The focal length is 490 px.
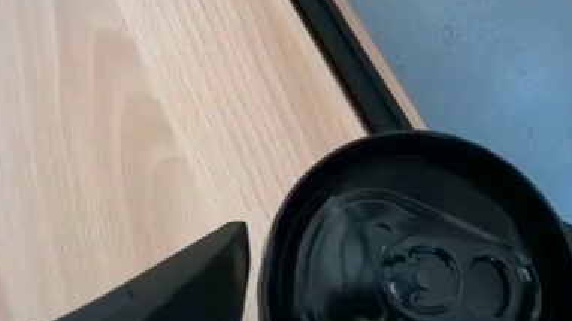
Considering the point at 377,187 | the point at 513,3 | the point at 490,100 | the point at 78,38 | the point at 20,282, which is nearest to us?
the point at 377,187

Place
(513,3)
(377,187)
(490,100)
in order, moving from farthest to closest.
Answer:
1. (513,3)
2. (490,100)
3. (377,187)

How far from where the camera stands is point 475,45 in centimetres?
130.5

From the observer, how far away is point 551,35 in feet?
4.313

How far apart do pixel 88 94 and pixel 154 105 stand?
3.6 cm

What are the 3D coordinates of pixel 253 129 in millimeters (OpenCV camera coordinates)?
(-17, -17, 263)

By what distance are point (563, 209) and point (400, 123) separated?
1061 millimetres

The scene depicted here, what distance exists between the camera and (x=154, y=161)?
0.257 metres

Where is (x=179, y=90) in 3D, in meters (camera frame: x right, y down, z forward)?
(-0.057, -0.038, 0.273)

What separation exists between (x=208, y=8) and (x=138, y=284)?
0.246 m

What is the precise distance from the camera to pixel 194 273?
0.079 m

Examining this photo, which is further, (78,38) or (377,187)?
(78,38)

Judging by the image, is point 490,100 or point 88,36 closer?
point 88,36

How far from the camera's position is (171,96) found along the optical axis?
27.2 centimetres

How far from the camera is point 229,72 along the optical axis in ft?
0.911

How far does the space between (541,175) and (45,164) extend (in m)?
1.174

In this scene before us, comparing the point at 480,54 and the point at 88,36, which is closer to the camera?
the point at 88,36

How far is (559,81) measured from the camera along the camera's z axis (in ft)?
4.111

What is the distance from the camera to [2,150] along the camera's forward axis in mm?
262

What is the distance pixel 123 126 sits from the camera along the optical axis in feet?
0.871

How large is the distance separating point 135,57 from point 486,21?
1.292m

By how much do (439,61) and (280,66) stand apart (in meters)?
1.118

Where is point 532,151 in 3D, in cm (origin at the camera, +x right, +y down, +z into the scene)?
(63.5, -2.3, 117.4)
